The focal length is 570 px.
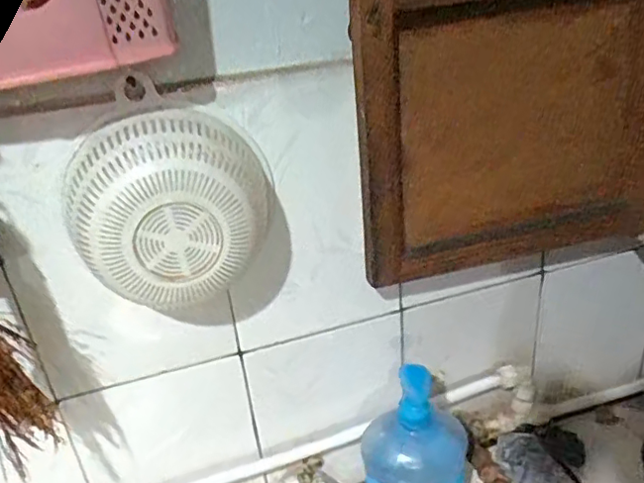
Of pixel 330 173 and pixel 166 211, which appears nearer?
pixel 166 211

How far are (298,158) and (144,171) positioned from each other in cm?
16.4

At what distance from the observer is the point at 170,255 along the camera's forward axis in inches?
19.57

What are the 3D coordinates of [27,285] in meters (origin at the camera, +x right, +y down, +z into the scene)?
(-0.287, 0.043, 0.558)

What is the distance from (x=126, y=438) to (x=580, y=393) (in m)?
0.632

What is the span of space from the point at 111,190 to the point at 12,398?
0.655 ft

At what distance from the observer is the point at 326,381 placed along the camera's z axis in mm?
716

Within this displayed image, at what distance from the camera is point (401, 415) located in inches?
24.83

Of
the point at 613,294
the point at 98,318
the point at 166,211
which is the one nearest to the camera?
the point at 166,211

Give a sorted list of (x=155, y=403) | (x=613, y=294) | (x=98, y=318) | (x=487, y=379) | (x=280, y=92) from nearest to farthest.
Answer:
(x=280, y=92) < (x=98, y=318) < (x=155, y=403) < (x=487, y=379) < (x=613, y=294)

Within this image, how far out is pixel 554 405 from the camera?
0.829m

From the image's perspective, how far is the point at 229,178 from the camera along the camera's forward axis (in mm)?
486

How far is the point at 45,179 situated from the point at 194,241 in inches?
6.12

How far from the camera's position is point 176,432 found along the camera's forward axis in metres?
0.684

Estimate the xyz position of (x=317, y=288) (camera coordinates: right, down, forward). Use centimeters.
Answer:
(-0.5, 5.3, 64.8)

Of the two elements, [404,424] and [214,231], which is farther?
[404,424]

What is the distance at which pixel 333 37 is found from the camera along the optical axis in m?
0.533

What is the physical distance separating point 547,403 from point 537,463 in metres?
0.085

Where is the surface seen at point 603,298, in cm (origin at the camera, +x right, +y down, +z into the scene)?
(54.9, 11.1, 111.6)

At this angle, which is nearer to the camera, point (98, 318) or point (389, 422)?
point (98, 318)

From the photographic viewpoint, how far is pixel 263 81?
535 mm

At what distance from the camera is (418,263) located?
0.629 meters

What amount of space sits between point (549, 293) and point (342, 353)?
0.605 m
